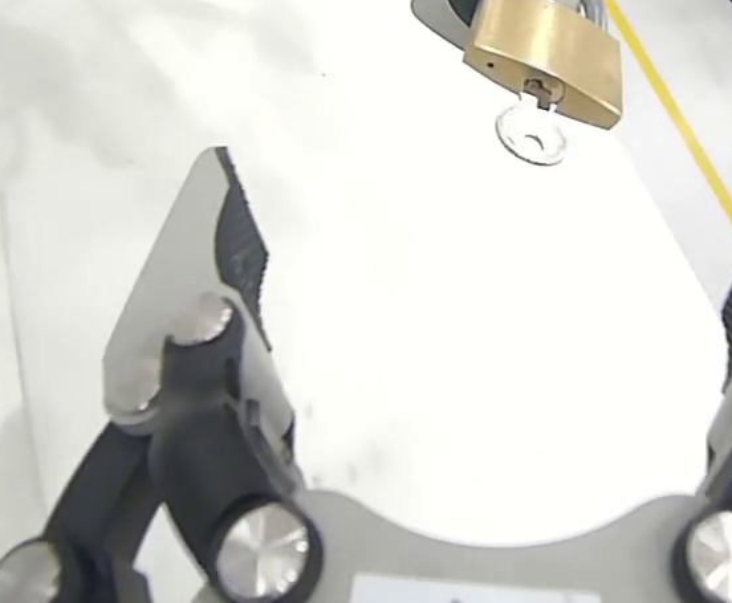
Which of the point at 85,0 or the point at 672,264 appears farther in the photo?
the point at 672,264

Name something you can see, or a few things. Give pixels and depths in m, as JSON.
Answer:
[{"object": "small silver key", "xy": [536, 133], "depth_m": 0.447}, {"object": "padlock", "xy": [548, 65], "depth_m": 0.152}]

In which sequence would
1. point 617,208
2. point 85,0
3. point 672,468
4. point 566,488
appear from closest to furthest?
point 85,0 → point 566,488 → point 672,468 → point 617,208

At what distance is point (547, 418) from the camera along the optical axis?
0.39 m

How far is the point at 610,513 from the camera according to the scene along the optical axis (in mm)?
390

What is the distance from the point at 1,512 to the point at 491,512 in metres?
0.22

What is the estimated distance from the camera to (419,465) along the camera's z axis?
0.34 metres

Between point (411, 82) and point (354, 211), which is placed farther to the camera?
point (411, 82)

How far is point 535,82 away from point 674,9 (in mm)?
2644

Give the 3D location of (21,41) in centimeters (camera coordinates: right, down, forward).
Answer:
(-16.2, -11.8, 29.6)

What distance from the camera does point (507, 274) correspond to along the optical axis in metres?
0.40

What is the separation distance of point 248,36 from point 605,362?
30.5 cm

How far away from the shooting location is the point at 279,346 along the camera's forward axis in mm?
322

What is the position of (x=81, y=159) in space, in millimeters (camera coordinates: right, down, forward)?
(-128, -63, 298)

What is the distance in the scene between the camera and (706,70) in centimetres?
221.6

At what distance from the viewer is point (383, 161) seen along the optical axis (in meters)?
0.38

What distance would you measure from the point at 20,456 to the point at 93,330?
5.1 centimetres

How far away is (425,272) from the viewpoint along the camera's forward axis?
1.212 ft
